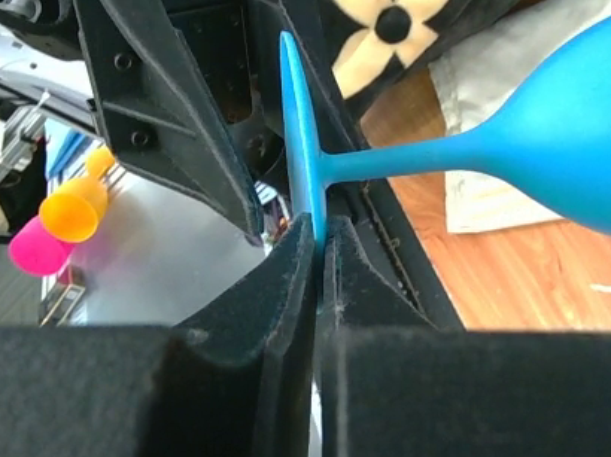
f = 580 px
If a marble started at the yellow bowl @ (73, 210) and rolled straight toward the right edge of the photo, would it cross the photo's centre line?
yes

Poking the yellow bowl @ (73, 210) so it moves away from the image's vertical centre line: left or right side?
right

